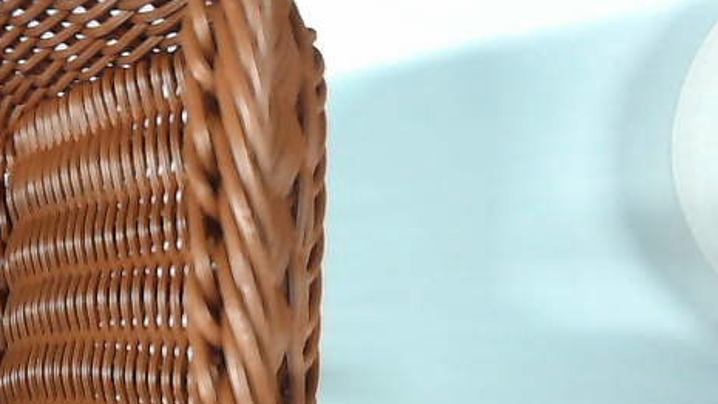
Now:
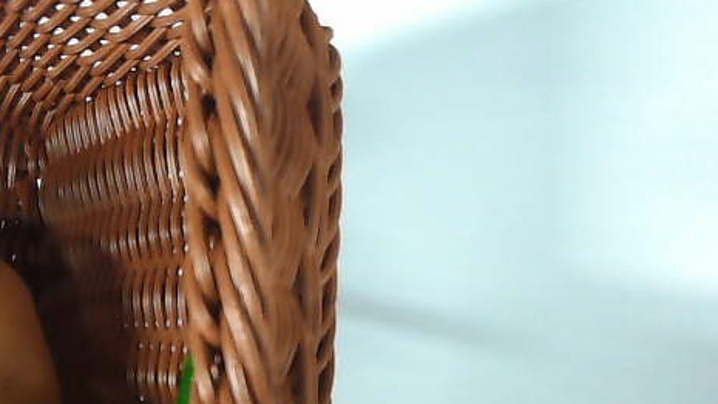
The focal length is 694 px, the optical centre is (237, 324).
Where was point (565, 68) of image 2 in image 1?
hidden
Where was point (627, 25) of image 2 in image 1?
hidden
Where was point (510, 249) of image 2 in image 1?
hidden
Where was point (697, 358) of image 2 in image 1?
[338, 346]
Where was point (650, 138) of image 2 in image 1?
hidden
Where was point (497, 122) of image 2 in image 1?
hidden
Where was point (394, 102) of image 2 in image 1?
hidden
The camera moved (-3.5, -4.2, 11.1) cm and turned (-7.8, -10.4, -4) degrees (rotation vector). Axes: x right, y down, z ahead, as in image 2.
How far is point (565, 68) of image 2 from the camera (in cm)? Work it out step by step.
Match in image 1: hidden, so can't triangulate
Estimated depth ≈ 28.2 cm
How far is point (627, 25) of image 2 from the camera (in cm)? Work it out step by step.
Match in image 1: hidden, so can't triangulate
Estimated depth ≈ 27.0 cm
